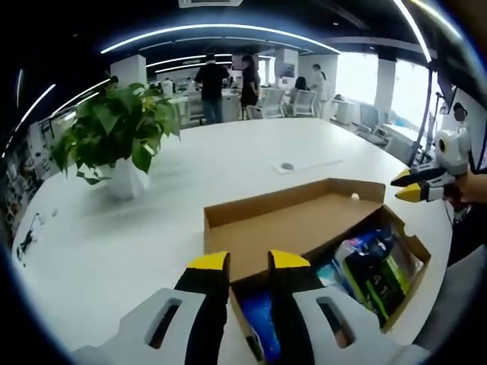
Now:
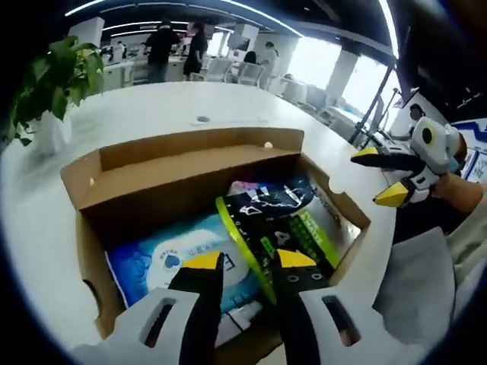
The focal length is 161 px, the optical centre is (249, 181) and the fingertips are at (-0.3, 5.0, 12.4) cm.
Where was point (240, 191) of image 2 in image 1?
[349, 248]
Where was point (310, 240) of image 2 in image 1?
[393, 277]
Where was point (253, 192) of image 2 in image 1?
[359, 249]
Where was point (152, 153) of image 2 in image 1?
[254, 211]
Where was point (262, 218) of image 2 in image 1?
[365, 267]
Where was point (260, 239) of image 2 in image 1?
[365, 282]
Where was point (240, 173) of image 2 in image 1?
[347, 233]
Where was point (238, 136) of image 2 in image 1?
[326, 187]
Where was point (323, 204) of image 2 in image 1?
[400, 247]
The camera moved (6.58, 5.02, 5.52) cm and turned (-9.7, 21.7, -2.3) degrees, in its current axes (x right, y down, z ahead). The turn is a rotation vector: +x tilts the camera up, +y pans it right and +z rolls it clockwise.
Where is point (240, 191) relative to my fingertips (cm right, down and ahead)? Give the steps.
Same point in image 1: (349, 248)
Lens distortion: too large to triangulate
Depth by eye ~ 17.1 cm
Right of the camera = (x - centre x) * depth / focal length = (240 - 249) * 17.1 / 161 = -1.0 cm
Down from the camera = (y - centre y) * depth / focal length = (191 - 181) * 17.1 / 161 = 1.1 cm
From the fingertips = (right, down, depth) - fingertips = (-1.0, 1.1, 17.1) - (-0.3, 5.0, 12.4) = (-0.7, -3.9, 4.7) cm
Between the fingers? no
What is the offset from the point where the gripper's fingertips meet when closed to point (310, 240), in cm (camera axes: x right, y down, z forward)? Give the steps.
Same point in image 1: (393, 277)
Lens distortion: too large to triangulate
Depth by eye ~ 14.6 cm
Right of the camera ~ 6.2 cm
Down from the camera ~ 6.0 cm
From the fingertips = (right, down, depth) - fingertips = (6.2, 6.0, 14.6) - (-0.3, 5.0, 12.4) = (6.5, 1.0, 2.2) cm
Between the fingers? no
